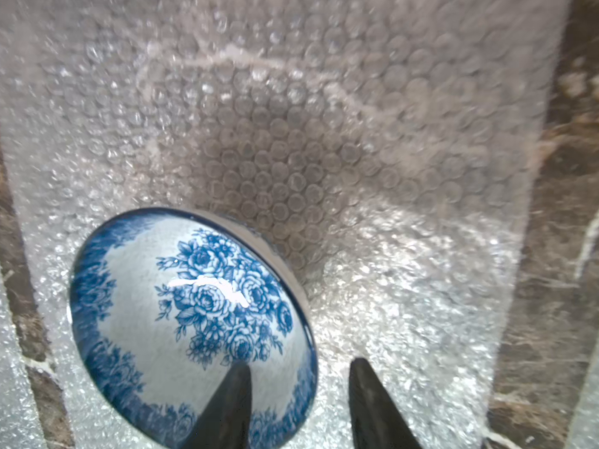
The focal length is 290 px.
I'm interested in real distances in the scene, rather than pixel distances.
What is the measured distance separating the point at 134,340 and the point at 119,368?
0.044 feet

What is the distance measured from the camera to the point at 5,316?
0.764ft

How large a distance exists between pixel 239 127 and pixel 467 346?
0.552ft

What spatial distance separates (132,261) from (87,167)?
80mm

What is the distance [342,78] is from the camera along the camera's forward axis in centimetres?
13.7

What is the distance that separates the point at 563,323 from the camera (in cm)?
14.7

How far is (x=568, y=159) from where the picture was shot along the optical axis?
0.127 meters

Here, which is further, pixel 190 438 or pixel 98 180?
pixel 98 180

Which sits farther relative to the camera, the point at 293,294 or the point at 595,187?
the point at 595,187

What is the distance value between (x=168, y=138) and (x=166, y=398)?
0.434ft

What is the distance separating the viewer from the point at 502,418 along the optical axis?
0.169 meters

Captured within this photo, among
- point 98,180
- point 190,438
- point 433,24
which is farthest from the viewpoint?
point 98,180

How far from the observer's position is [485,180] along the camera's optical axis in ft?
0.448

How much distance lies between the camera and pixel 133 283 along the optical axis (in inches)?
5.93

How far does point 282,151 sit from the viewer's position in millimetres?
153

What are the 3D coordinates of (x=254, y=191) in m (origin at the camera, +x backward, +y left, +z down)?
(-0.161, 0.025, -0.018)

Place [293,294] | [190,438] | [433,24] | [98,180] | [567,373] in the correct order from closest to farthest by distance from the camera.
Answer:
[190,438] → [293,294] → [433,24] → [567,373] → [98,180]

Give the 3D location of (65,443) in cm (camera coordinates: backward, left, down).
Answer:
(-26.2, 20.9, 18.2)

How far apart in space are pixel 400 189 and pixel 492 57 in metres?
0.065

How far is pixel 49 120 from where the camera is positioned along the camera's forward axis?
0.576 ft

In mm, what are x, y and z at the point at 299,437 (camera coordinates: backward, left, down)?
(-202, 0, 136)

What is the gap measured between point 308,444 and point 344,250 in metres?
0.137

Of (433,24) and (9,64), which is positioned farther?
(9,64)
